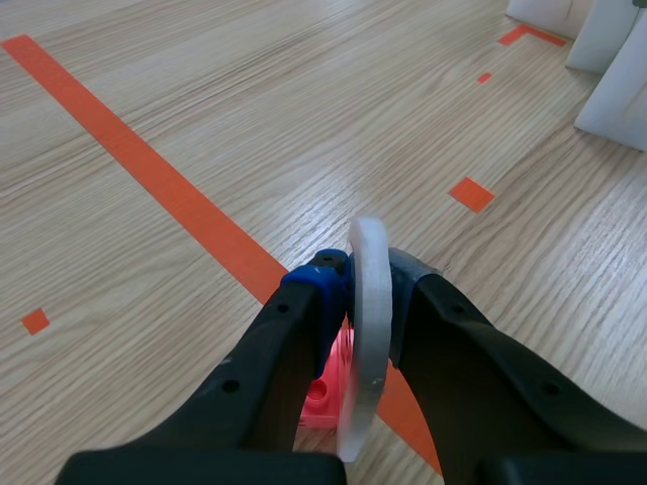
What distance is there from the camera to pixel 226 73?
27.3 cm

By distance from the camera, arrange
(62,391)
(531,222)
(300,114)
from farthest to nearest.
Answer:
(300,114), (531,222), (62,391)

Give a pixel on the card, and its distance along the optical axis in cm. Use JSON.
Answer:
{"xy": [368, 333], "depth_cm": 11.5}

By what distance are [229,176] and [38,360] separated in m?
0.122

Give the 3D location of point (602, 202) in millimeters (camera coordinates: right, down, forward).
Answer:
(152, -26, 218)

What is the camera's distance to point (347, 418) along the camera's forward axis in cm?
13.8

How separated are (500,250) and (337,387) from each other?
0.345 ft

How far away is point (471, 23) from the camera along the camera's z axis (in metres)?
0.325

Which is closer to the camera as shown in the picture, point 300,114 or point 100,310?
point 100,310

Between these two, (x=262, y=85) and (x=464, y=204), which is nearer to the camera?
(x=464, y=204)

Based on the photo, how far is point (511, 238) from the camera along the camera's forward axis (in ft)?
0.662

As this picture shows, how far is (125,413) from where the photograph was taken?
0.492 feet

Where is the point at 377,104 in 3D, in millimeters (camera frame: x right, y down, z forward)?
(33, -95, 259)

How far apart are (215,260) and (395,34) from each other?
0.776 feet

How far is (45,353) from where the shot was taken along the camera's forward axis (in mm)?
162

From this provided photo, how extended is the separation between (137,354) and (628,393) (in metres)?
0.201

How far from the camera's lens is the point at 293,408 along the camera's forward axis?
4.29 inches

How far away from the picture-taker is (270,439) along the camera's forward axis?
86 millimetres
